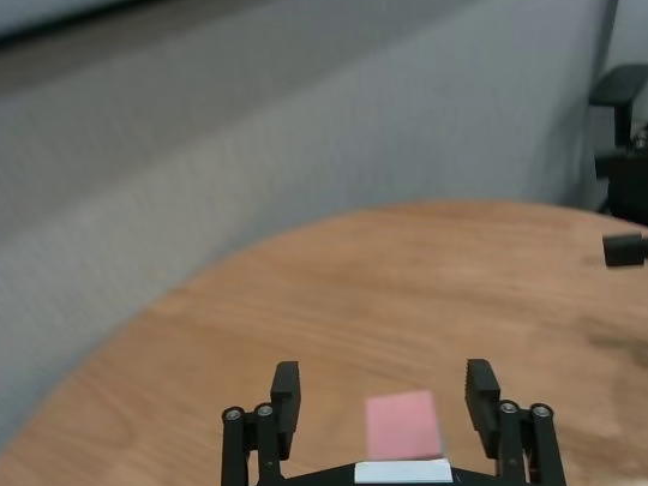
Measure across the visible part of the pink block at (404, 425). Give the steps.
True span ~ 2.9 cm
Opposite edges: (368, 428), (437, 424)
Span in the image = sqrt((437 - 368)**2 + (428 - 424)**2) = 69 px
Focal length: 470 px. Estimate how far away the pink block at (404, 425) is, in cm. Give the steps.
Distance from the camera = focal length * true span / span in the image = 470 * 2.9 / 69 = 19.8 cm
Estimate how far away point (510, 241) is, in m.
0.418
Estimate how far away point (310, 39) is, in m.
0.507
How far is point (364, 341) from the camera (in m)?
0.359
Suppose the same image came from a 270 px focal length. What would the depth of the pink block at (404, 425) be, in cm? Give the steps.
Distance from the camera = focal length * true span / span in the image = 270 * 2.9 / 69 = 11.3 cm
